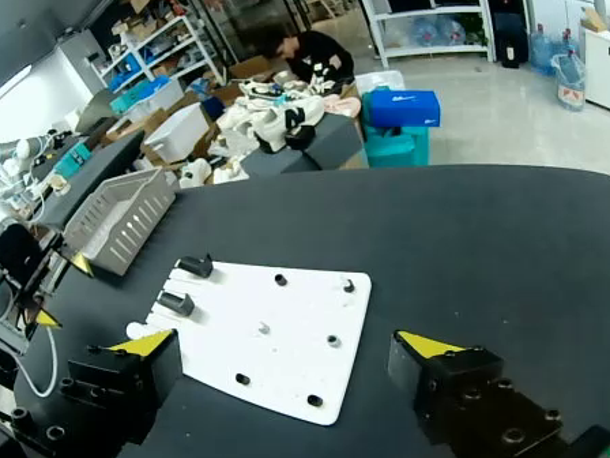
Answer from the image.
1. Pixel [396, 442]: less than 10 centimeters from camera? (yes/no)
no
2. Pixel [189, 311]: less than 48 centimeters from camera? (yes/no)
yes
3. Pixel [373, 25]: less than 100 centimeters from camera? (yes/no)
no
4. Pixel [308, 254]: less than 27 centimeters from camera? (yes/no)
no
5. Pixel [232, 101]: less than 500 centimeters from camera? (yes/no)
yes
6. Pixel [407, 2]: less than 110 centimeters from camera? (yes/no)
no
